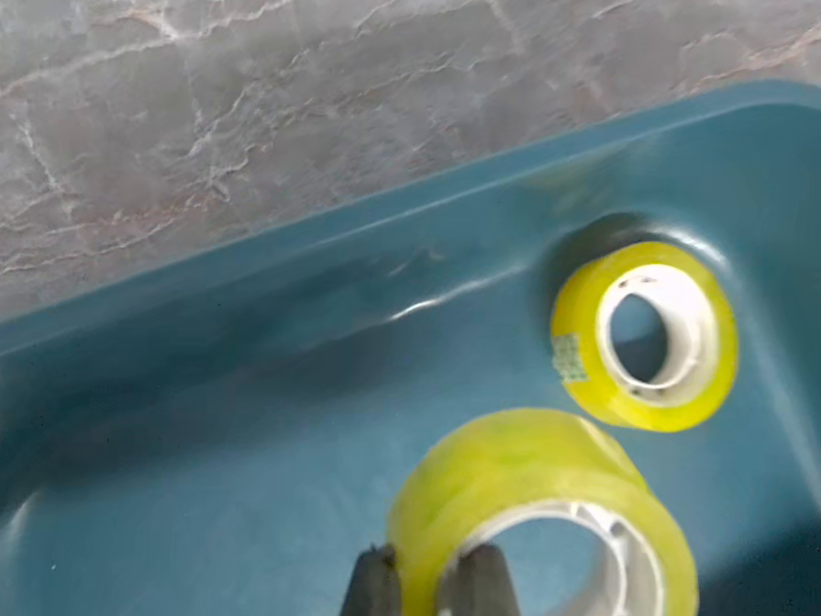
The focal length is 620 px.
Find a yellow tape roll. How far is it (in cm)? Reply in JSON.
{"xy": [653, 272], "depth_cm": 17.4}
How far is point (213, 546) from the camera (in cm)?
15.1
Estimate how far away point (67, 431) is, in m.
0.146
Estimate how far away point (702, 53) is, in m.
0.216
